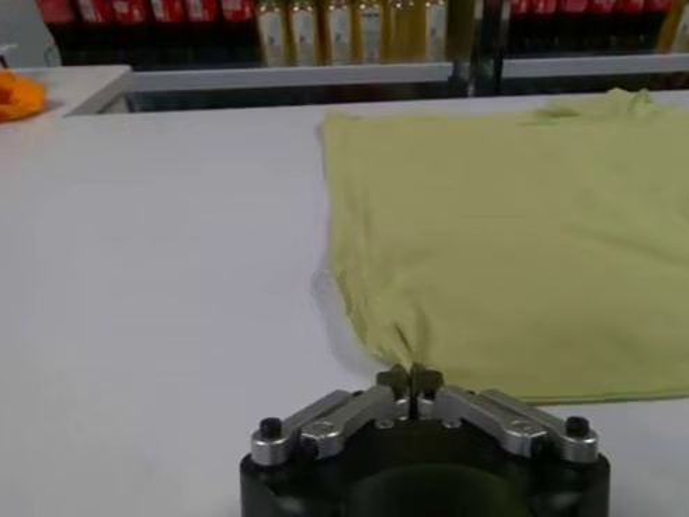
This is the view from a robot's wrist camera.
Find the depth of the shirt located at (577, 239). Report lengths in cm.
Approximately 32.7 cm.
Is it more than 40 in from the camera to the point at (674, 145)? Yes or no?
No.
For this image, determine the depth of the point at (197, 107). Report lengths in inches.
That's 49.3 in.
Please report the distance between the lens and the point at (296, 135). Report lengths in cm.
51.8 cm from the camera.
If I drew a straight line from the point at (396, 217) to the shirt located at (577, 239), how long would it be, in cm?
13.6 cm
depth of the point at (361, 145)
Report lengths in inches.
18.9 in.
